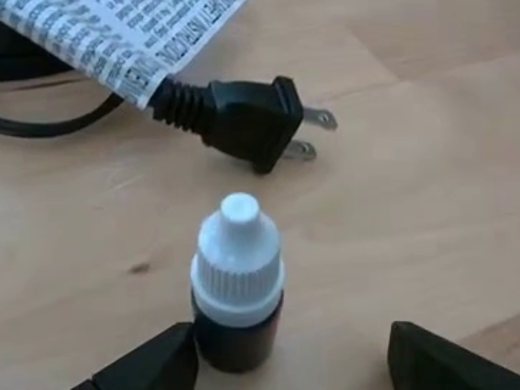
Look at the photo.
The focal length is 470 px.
To bring the jaws onto the white cap at pixel (238, 267) vertically in the wrist view, the gripper should travel 2.7 cm up.
Compared with the fingertips, the white cap at pixel (238, 267) sits off to the side by 0.9 cm to the left.
